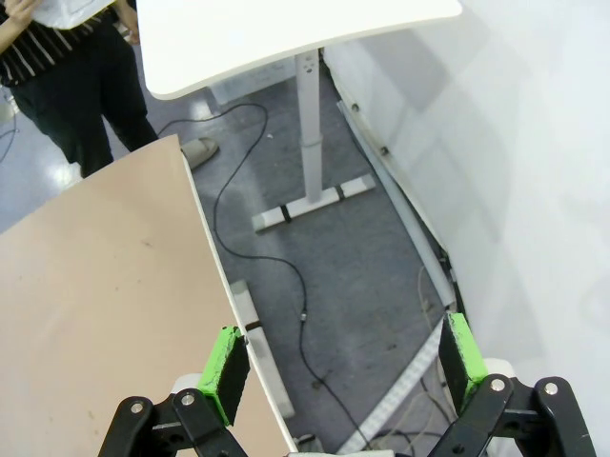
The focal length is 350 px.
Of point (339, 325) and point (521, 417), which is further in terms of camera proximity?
point (339, 325)

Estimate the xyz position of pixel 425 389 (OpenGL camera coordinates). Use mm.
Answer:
(417, -537, -1065)

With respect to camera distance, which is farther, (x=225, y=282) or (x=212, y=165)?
(x=212, y=165)

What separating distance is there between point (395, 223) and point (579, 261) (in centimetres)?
76.1

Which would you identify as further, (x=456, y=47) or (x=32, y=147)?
(x=32, y=147)

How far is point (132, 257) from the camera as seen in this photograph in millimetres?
373

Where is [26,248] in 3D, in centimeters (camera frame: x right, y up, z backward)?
(-40.1, -1.9, -37.7)

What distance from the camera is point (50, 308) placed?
0.35 meters

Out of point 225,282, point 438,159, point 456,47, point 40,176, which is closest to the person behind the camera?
point 225,282

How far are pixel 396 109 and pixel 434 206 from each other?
326 mm

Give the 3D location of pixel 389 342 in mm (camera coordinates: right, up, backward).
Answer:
(286, -366, -1118)

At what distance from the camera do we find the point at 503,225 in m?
0.72

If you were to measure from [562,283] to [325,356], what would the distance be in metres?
0.78

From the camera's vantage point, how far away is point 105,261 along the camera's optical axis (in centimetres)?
37.2

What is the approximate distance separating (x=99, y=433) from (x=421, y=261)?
3.654 ft

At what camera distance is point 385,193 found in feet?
4.17

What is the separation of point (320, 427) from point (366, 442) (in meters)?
0.17

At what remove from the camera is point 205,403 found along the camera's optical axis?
8.5 centimetres

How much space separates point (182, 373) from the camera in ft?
1.11

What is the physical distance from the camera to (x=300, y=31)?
1.513 feet

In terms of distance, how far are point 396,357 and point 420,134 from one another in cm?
73.1

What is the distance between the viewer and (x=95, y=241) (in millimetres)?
380

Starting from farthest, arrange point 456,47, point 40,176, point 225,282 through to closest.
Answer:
point 40,176, point 456,47, point 225,282
